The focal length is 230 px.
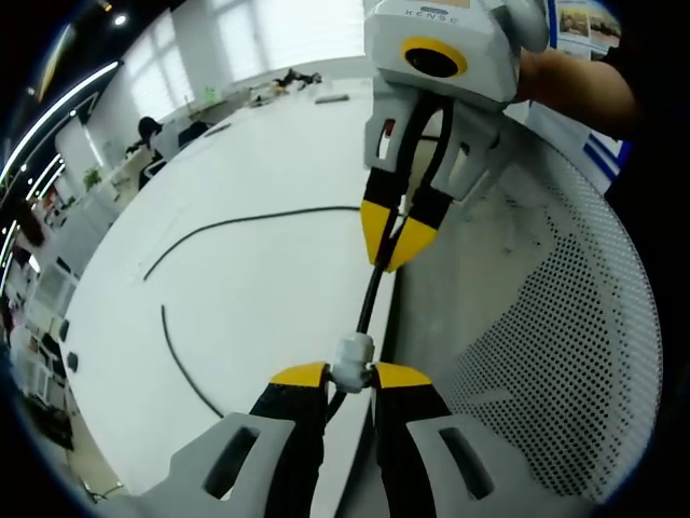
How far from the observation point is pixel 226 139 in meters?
0.781

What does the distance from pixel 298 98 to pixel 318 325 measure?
4.307ft

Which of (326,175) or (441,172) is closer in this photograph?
(441,172)

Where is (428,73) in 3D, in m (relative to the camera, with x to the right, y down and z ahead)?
(0.036, -0.085, 0.072)

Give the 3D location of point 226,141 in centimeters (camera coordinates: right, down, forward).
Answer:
(-51.0, -50.1, 76.3)

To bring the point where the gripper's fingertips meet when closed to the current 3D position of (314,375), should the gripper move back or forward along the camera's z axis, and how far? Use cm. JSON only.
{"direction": "back", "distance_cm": 2.4}

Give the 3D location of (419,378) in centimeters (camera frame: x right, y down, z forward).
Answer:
(3.1, 5.1, 8.7)

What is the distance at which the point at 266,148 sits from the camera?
625 mm

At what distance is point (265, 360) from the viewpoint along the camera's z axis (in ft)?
0.830

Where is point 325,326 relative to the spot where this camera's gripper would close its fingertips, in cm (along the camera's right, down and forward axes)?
(-3.3, 2.2, 16.0)

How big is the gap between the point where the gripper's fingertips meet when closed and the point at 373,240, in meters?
0.081

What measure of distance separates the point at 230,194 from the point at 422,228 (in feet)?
1.664

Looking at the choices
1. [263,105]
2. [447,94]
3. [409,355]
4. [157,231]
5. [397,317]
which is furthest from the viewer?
[263,105]

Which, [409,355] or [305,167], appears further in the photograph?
[305,167]

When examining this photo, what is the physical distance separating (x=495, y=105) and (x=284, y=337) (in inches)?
11.90

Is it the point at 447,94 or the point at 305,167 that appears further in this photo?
the point at 305,167

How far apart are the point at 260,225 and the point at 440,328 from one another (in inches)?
13.72

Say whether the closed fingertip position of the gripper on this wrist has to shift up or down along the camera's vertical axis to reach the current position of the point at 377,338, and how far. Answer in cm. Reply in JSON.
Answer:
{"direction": "down", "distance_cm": 3.2}

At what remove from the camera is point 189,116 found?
164.7 centimetres

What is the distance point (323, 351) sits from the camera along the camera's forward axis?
25.6 cm

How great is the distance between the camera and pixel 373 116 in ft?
0.392

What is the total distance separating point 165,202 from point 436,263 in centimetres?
78.4

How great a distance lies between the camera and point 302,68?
1.571 m

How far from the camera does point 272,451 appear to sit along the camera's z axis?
0.148 ft

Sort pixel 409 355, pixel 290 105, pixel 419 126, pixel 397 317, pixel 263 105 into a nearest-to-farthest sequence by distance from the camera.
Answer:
pixel 419 126
pixel 409 355
pixel 397 317
pixel 290 105
pixel 263 105

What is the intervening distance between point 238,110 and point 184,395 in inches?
64.83

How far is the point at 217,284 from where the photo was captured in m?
0.331
